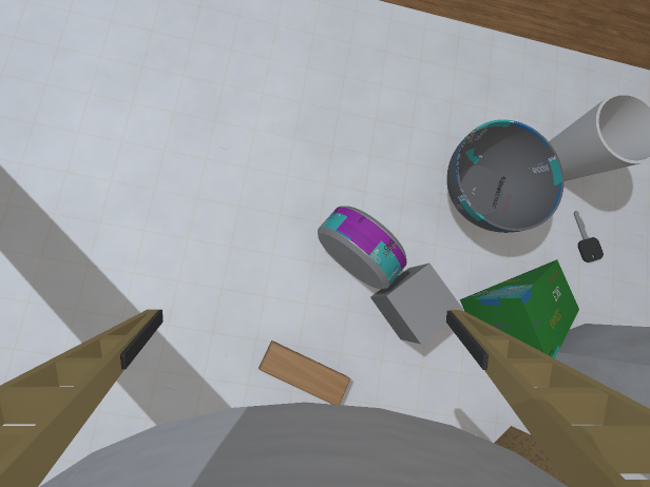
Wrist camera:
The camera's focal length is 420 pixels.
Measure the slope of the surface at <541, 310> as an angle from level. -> 39°
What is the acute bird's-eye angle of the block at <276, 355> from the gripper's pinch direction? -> 25°
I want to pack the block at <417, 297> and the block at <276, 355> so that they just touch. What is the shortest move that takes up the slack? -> 6.6 cm
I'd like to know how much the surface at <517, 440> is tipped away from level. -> 90°
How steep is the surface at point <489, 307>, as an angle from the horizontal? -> 90°
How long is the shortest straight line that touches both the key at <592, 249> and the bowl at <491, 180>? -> 7.3 cm
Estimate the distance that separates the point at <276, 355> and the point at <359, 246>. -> 13.3 cm
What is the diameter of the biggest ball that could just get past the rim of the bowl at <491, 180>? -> 10.9 cm
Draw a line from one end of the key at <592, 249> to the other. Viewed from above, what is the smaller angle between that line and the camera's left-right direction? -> 73°
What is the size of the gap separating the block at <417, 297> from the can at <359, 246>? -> 0.4 cm
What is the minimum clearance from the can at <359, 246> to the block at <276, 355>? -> 8.8 cm
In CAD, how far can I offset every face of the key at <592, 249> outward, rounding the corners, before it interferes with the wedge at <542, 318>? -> 2.9 cm
